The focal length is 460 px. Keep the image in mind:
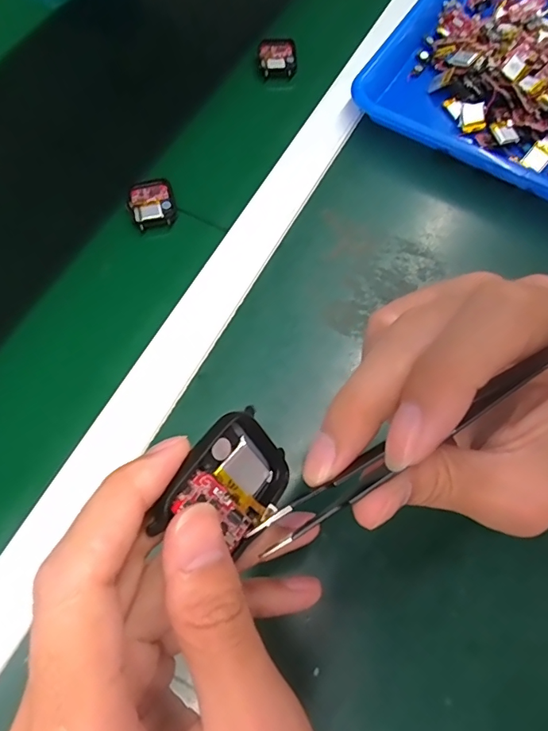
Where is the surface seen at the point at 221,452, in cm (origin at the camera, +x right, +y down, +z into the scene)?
(-1.7, 2.7, 14.5)

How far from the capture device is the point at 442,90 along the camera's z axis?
422 millimetres

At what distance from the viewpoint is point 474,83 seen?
1.342ft

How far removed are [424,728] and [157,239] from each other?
0.37 m

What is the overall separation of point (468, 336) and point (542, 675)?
0.26m

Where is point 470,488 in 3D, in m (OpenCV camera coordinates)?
(0.062, 0.039, 0.146)

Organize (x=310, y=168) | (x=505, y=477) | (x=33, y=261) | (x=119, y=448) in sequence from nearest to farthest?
(x=505, y=477), (x=119, y=448), (x=310, y=168), (x=33, y=261)

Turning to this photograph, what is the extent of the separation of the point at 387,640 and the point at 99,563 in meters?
0.22

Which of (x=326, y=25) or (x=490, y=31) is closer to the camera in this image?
(x=490, y=31)

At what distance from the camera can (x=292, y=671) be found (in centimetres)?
26.1

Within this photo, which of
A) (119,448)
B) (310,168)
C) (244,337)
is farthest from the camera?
(310,168)

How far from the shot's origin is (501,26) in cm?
42.9

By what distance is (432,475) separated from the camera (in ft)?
0.47

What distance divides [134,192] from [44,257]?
0.14 metres

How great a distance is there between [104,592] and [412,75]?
1.621 ft

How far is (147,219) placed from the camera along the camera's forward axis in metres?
0.38

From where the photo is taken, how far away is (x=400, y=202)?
1.290ft

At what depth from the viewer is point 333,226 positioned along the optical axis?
0.37 meters

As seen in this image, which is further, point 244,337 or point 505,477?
point 244,337

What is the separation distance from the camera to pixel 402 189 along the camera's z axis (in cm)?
39.9

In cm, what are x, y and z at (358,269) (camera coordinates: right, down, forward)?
(6.6, -7.5, 36.3)

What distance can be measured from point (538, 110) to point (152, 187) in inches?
13.19

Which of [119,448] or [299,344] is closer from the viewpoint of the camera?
[119,448]
